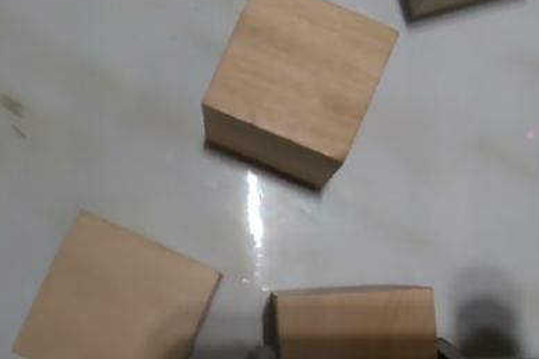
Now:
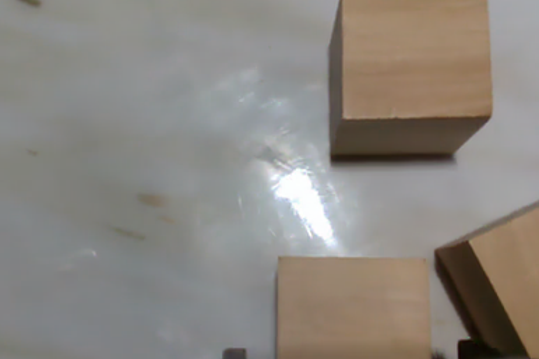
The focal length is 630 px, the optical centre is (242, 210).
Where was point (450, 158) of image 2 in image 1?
[318, 193]
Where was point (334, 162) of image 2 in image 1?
[207, 147]
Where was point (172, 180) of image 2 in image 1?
[41, 96]
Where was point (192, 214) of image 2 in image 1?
[45, 137]
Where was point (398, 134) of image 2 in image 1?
[261, 144]
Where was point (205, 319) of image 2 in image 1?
[13, 243]
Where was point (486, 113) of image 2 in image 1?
[340, 157]
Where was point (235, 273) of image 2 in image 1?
[61, 211]
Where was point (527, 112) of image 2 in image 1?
[408, 179]
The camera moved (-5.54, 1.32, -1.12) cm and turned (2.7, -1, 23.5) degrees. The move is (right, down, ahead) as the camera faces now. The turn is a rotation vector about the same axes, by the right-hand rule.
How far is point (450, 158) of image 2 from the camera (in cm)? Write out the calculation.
Match in image 1: (318, 193)
Lens distortion: small
Without the rotation = (318, 193) rotated by (-2.7, 1, -23.5) degrees = (322, 191)
Disparity in x = 322 - 450 = -128 px
Pixels from centre = 322 - 242 = 80 px
Depth = (focal length · move right - pixels from centre · move ahead) / disparity = (630 · (-5.54) - 80 · (-1.12)) / (-128) = (-3490.2 - (-89.6)) / (-128) = -3400.6 / (-128) = 26.6 cm
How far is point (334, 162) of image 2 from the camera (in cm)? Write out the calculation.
Match in image 1: (207, 147)
Lens distortion: small
Without the rotation = (207, 147) rotated by (-2.7, 1, -23.5) degrees = (202, 193)
Disparity in x = 202 - 334 = -132 px
Pixels from centre = 202 - 242 = -40 px
Depth = (focal length · move right - pixels from centre · move ahead) / disparity = (630 · (-5.54) - (-40) · (-1.12)) / (-132) = (-3490.2 - 44.8) / (-132) = -3535 / (-132) = 26.8 cm
